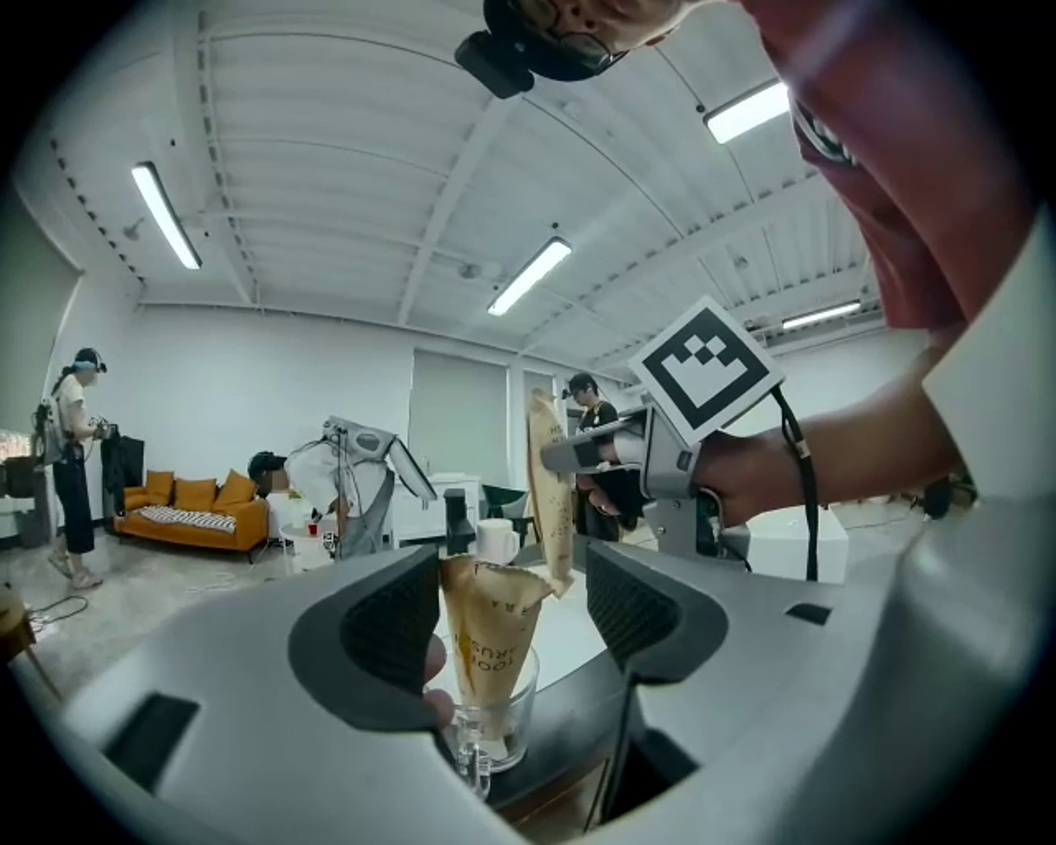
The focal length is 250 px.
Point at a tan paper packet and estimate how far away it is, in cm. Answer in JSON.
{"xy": [551, 489], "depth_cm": 23.0}
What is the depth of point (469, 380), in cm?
354.0
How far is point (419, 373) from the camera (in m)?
3.116
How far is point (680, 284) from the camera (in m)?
2.307
